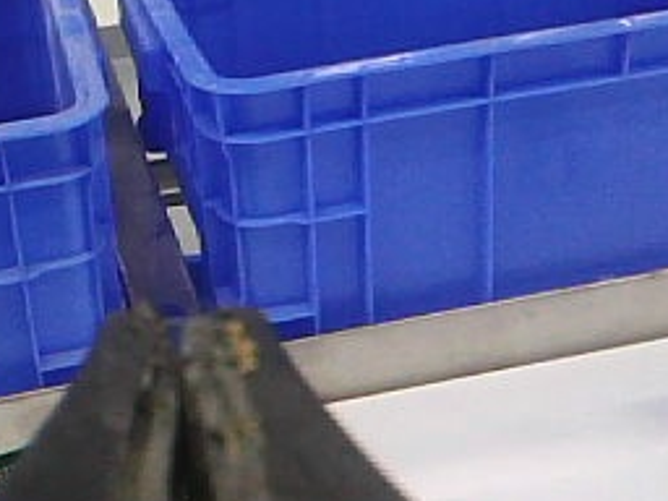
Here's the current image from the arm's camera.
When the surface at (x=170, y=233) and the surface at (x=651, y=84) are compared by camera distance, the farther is the surface at (x=170, y=233).
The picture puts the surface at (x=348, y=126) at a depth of 0.614 metres.
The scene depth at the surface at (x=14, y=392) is 0.641 metres.
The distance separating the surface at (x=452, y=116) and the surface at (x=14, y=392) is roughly 0.258 metres.
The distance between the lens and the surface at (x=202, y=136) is 0.621 metres.
